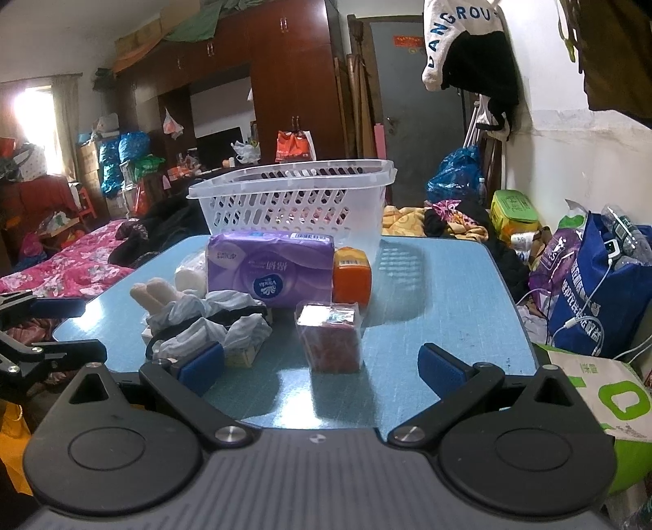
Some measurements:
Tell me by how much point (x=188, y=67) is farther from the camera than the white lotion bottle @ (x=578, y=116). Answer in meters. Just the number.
not in view
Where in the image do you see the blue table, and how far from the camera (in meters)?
(x=444, y=294), 0.330 metres
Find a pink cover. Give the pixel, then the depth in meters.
(x=69, y=265), 1.196 metres
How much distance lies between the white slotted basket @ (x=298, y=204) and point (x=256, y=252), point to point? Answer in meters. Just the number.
0.118
